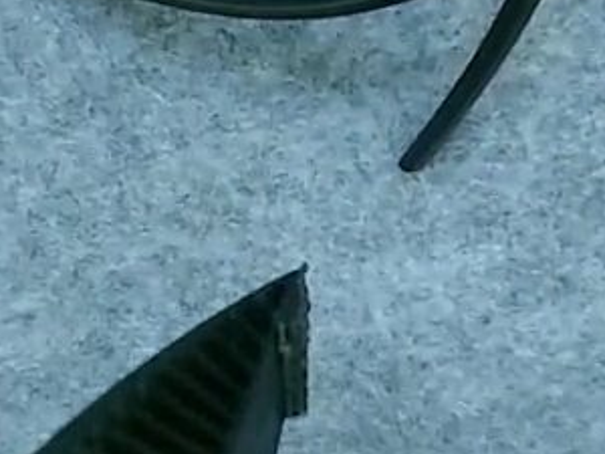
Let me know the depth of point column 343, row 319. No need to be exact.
About 17 cm.
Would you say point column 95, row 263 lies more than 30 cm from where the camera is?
no
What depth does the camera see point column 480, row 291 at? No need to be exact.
Somewhere near 17 cm.
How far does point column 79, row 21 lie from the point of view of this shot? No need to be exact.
I'd say 16 cm.
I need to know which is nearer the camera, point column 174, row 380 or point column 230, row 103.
Pretty sure it's point column 174, row 380.
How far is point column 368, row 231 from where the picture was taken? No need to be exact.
Its depth is about 17 cm.
